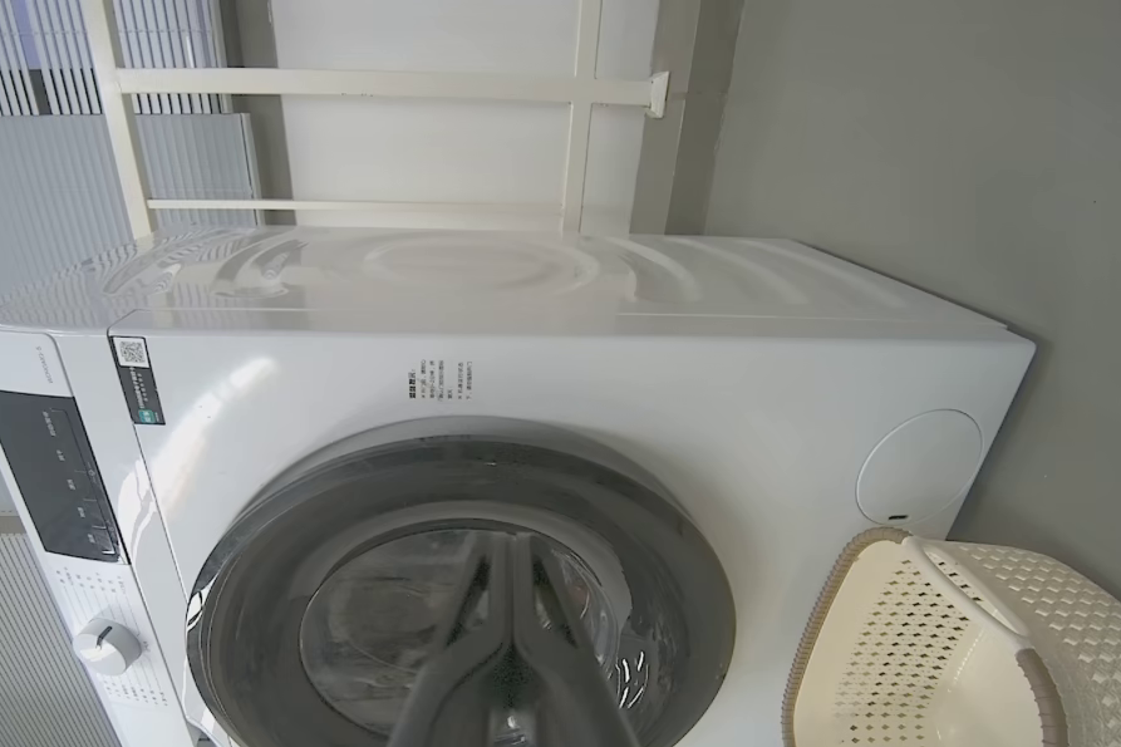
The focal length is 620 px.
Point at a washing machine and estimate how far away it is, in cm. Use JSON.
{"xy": [289, 403], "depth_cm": 42.9}
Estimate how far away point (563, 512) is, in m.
0.434
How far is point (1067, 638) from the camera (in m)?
0.339
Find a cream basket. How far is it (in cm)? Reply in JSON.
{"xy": [998, 707], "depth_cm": 49.8}
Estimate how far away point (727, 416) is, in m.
0.447
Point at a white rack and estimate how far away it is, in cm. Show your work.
Position in the image: (574, 89)
Edge pixels: (106, 119), (590, 119)
Span in pixels = 590 − 106 = 484 px
True span ≈ 77.6 cm
Depth = focal length × true span / span in pixels = 620 × 77.6 / 484 = 99.4 cm
